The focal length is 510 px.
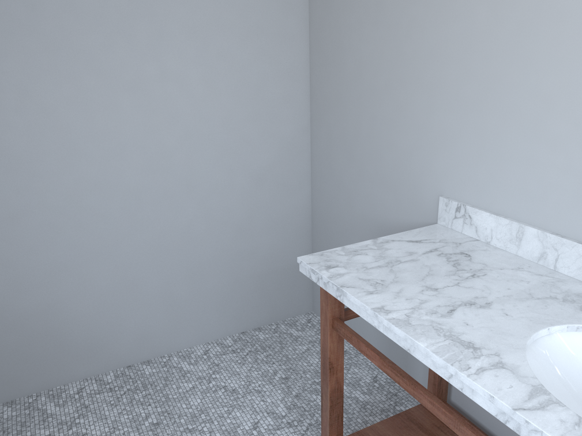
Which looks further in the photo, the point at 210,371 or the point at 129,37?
the point at 210,371

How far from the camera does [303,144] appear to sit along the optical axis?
108 inches

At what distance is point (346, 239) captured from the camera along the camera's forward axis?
2.61 metres

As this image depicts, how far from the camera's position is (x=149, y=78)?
228 centimetres

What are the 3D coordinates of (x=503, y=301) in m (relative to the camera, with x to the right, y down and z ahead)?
(0.57, 0.23, 1.38)

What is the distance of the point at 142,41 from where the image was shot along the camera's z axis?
2221mm

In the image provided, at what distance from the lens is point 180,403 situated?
2.34 meters

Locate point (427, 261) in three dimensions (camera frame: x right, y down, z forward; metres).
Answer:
(0.44, 0.14, 1.64)

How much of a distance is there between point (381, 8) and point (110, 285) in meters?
1.75

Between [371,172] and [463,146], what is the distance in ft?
1.86

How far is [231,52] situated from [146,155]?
0.63 m

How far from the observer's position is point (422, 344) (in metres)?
1.20

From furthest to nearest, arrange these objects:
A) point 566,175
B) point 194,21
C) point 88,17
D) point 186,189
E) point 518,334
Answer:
1. point 186,189
2. point 194,21
3. point 88,17
4. point 566,175
5. point 518,334

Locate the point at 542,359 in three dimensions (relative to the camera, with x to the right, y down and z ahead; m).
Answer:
(0.60, 0.34, 1.22)

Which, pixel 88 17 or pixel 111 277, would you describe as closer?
pixel 88 17

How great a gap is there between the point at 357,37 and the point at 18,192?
1598 mm

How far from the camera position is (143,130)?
2329 millimetres

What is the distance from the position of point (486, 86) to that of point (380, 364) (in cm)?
96

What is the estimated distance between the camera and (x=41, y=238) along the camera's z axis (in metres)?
2.25

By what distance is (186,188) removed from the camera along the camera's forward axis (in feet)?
8.22

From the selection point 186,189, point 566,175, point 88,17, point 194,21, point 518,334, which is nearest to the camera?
point 518,334

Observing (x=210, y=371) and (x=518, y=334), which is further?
(x=210, y=371)

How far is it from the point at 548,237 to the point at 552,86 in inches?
17.6
